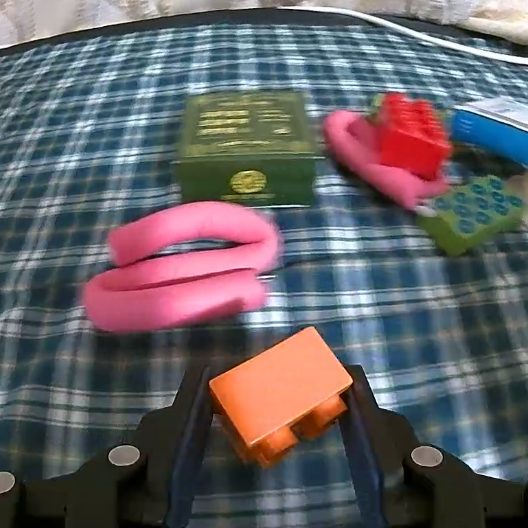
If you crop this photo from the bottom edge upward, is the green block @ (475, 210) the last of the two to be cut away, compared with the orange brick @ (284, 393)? Yes.
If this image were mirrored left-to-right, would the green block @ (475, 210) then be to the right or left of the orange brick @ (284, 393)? Left.
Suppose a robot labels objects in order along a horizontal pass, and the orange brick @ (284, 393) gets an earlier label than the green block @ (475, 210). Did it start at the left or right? Left.
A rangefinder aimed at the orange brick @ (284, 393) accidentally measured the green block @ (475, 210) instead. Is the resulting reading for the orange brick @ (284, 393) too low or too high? Too high.
